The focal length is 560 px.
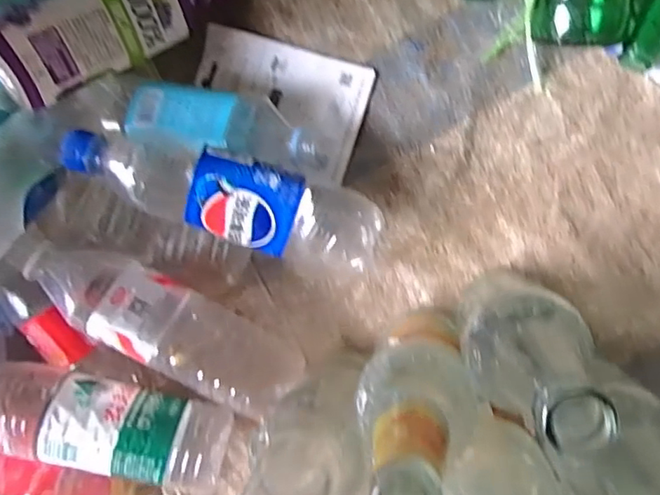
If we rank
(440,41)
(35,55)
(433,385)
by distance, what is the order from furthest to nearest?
(440,41) → (35,55) → (433,385)

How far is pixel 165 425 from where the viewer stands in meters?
0.409

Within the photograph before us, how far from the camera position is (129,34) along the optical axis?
43.0cm

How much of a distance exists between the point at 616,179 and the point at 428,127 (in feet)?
0.509

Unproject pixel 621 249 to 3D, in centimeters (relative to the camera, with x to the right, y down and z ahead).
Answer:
(22.9, 0.1, 42.3)

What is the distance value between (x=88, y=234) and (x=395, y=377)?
320 millimetres

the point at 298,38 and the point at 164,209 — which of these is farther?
the point at 298,38

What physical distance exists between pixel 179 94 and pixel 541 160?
11.60 inches

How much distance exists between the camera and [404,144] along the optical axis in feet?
1.518

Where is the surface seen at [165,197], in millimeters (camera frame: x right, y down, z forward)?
(-122, -37, 422)

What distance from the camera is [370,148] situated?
18.40 inches

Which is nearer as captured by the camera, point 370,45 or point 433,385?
point 433,385

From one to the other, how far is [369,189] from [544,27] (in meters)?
0.181

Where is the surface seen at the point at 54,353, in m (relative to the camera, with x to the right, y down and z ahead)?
(-0.223, 0.086, 0.468)

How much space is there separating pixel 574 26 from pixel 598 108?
7.1cm

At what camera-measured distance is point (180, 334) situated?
0.424 metres

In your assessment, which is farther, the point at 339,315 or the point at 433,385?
the point at 339,315

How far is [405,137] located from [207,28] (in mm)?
201

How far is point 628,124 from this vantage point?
1.390 ft

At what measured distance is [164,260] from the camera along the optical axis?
46.4cm

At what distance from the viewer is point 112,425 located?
1.333ft

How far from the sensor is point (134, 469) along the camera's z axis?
40.7cm

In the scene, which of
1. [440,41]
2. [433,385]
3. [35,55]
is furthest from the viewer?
[440,41]
